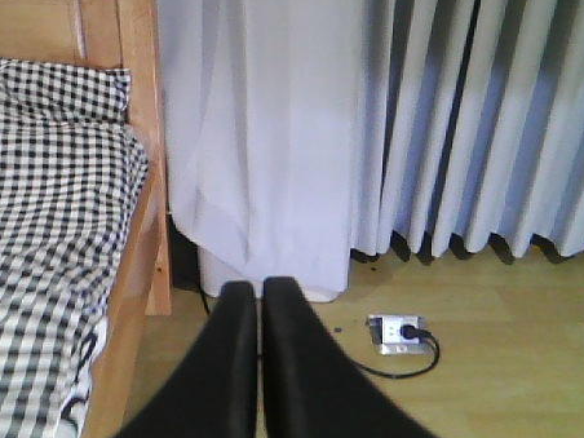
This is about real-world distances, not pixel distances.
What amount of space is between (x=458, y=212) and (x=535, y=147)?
24.2 centimetres

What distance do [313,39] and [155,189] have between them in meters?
0.433

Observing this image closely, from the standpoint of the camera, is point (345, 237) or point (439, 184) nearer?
point (345, 237)

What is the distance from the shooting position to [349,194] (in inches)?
53.50

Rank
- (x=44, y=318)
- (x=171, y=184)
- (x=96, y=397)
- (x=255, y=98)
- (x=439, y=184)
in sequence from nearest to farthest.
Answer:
(x=44, y=318)
(x=96, y=397)
(x=255, y=98)
(x=171, y=184)
(x=439, y=184)

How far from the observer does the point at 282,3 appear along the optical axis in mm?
1203

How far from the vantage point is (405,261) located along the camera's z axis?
1701 millimetres

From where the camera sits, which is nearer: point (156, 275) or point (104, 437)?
point (104, 437)

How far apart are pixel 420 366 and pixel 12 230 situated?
0.900 metres

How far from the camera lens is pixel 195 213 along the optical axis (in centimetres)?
134.0

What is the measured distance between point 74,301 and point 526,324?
115.2cm

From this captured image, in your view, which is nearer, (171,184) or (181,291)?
(171,184)

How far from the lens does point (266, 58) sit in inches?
48.37

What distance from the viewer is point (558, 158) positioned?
5.172ft

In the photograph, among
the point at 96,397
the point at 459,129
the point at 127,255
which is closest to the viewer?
the point at 96,397

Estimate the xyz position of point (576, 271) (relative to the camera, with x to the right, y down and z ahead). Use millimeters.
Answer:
(725, 131, 1713)

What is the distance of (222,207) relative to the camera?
1.341 m

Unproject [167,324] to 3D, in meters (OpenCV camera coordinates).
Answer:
(-0.282, 0.239, 1.456)

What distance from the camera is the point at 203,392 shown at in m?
0.080

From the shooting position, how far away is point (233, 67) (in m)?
1.242

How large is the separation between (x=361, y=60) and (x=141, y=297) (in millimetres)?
661

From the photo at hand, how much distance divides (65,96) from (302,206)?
0.532 m

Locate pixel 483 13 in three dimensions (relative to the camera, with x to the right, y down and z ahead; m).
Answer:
(0.398, -0.428, 1.330)
